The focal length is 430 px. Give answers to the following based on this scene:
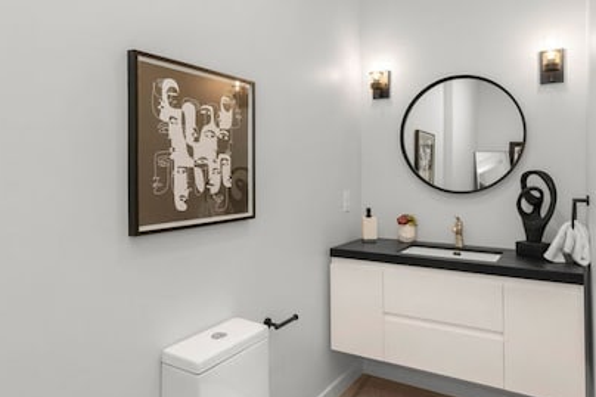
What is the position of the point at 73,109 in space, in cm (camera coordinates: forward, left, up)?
(125, 63, 25)

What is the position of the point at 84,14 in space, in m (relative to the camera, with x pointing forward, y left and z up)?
(1.28, 0.61, 0.53)

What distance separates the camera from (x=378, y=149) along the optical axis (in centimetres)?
282

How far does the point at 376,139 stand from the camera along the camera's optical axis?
2.83 m

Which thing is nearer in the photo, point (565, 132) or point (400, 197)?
point (565, 132)

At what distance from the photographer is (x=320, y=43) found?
2429 millimetres

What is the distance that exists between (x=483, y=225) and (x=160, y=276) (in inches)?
72.1

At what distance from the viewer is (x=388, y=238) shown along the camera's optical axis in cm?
280

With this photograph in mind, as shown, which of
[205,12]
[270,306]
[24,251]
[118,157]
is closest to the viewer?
[24,251]

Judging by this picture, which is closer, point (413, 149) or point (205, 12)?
point (205, 12)

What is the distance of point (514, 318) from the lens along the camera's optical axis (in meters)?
1.99

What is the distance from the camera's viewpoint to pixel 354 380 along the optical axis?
2810 mm

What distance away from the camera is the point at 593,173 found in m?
1.65

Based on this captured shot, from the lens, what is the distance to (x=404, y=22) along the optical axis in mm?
2692

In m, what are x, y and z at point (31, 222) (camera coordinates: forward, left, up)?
(1.17, 0.70, -0.06)

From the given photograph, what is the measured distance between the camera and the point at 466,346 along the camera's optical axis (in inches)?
83.5

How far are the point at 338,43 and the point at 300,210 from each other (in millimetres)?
1076

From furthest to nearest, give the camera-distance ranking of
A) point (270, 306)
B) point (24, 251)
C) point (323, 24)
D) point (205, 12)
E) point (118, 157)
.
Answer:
1. point (323, 24)
2. point (270, 306)
3. point (205, 12)
4. point (118, 157)
5. point (24, 251)

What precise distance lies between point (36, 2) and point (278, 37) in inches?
44.2

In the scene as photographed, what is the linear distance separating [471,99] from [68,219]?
2.18 m

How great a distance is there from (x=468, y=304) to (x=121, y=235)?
5.31ft

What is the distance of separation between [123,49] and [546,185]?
2.08 m

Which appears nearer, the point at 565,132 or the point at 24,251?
the point at 24,251
